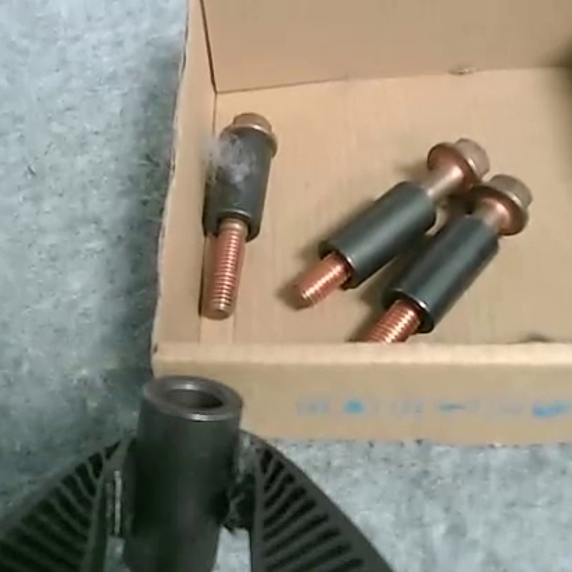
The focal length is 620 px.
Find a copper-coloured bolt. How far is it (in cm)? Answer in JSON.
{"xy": [401, 214], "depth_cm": 18.4}
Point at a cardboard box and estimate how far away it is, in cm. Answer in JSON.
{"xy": [358, 82], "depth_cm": 23.4}
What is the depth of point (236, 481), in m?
0.116
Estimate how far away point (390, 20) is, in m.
0.214
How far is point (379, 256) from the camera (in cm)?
18.3
